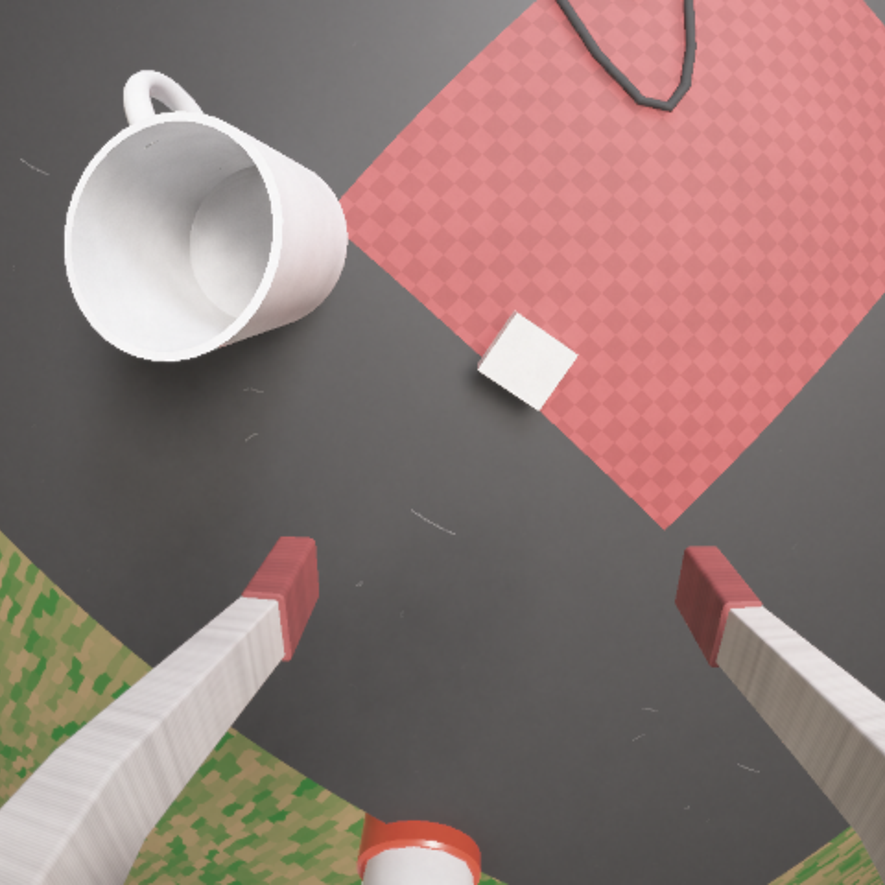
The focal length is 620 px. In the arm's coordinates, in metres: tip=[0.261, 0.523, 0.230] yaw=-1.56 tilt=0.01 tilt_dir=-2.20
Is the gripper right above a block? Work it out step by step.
Block: at (526, 360)
Going straight down, the gripper lands at: (485, 430)
Error right in the image ≈ 0.015 m
Error up in the image ≈ 0.037 m
Image right, in the arm's axes = (cos(yaw), sin(yaw)) = (cos(-1.56), sin(-1.56)) = (0.011, -1.000)
Image up, in the arm's axes = (-sin(yaw), cos(yaw)) = (1.000, 0.011)
Move = error right × image right + error up × image up = 0.015 × (0.011, -1.000) + 0.037 × (1.000, 0.011) = (0.037, -0.015) m
Goal = tip + move = (0.261, 0.523) + (0.037, -0.015) = (0.298, 0.508) m
Length of the move = √(0.037² + (-0.015)²) = 0.040 m
Lined up (within 0.02 m)? 0.040 ≥ 0.02, so no
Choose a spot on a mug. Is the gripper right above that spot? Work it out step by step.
Mug: at (196, 231)
Going straight down, the gripper lands at: (485, 430)
Error right in the image ≈ -0.141 m
Error up in the image ≈ 0.096 m
Image right, in the arm's axes = (cos(yaw), sin(yaw)) = (cos(-1.56), sin(-1.56)) = (0.011, -1.000)
Image up, in the arm's axes = (-sin(yaw), cos(yaw)) = (1.000, 0.011)
Move = error right × image right + error up × image up = -0.141 × (0.011, -1.000) + 0.096 × (1.000, 0.011) = (0.094, 0.142) m
Goal = tip + move = (0.261, 0.523) + (0.094, 0.142) = (0.355, 0.665) m
Length of the move = √(0.094² + 0.142²) = 0.170 m
Lined up (within 0.02 m)? 0.170 ≥ 0.02, so no
